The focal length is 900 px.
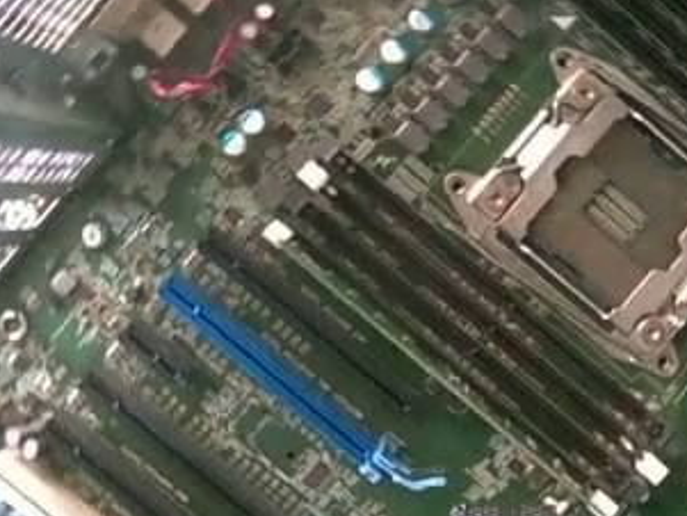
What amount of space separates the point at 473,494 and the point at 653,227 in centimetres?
11.2

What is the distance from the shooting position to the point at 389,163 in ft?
1.015

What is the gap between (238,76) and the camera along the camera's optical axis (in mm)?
297

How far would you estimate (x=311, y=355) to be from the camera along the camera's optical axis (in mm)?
317

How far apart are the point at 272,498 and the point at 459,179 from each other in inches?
5.06

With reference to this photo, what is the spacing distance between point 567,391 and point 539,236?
54 mm

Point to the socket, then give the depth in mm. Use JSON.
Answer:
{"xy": [615, 208], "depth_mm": 302}

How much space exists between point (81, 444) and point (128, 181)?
89 mm

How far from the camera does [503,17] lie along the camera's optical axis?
295 mm

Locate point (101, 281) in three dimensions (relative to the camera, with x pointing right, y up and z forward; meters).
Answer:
(-0.082, -0.008, 0.323)

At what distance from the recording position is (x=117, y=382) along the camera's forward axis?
318 mm

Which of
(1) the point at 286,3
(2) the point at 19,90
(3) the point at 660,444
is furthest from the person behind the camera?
(1) the point at 286,3

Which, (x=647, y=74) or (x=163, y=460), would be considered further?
(x=163, y=460)

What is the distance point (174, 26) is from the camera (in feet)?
0.977

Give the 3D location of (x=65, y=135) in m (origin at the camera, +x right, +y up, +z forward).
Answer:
(-0.081, 0.036, 0.274)

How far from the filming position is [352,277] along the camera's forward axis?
31.2 centimetres

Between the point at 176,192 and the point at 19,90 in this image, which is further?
the point at 176,192

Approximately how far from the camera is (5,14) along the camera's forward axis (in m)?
0.240
